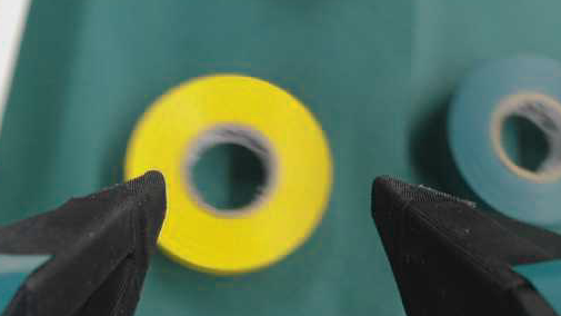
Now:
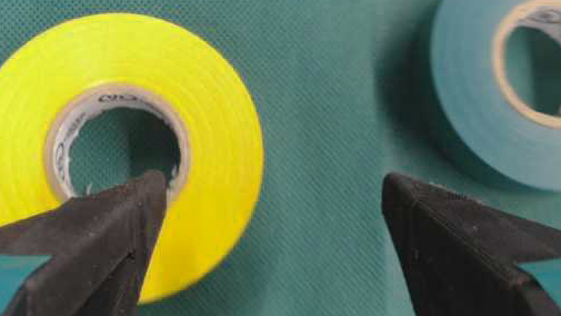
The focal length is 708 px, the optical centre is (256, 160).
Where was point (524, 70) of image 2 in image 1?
[515, 144]
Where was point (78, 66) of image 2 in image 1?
[209, 106]
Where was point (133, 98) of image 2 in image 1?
[240, 134]
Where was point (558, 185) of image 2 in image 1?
[533, 220]
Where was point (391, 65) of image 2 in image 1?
[420, 130]
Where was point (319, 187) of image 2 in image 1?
[363, 210]
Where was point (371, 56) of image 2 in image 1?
[406, 123]
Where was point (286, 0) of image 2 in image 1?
[348, 79]
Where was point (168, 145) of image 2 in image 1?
[259, 169]
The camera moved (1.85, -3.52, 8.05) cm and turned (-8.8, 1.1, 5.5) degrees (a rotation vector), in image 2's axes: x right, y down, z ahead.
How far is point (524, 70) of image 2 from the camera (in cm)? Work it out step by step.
Same point in image 1: (515, 144)
Lens distortion: small
With the camera's turn undone = (515, 144) rotated by (8.8, -1.1, -5.5) degrees = (496, 10)
Shift in y = 10 - 70 = -60 px
Pixels from centre = 10 - 160 = -150 px
Depth = (focal length · move down - pixels from centre · move ahead) / shift = (708 · (-3.52) - (-150) · 8.05) / (-60) = (-2492.16 - (-1207.5)) / (-60) = -1284.66 / (-60) = 21.4 cm
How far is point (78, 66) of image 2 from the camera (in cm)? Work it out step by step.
Same point in image 1: (209, 106)
Lens distortion: small
With the camera's turn undone = (209, 106) rotated by (8.8, -1.1, -5.5) degrees = (184, 0)
Shift in x = 184 - 78 = 106 px
Pixels from centre = 184 - 256 = -72 px
Depth = (focal length · move right - pixels from centre · move ahead) / shift = (708 · 1.85 - (-72) · 8.05) / 106 = (1309.8 - (-579.6)) / 106 = 1889.4 / 106 = 17.8 cm
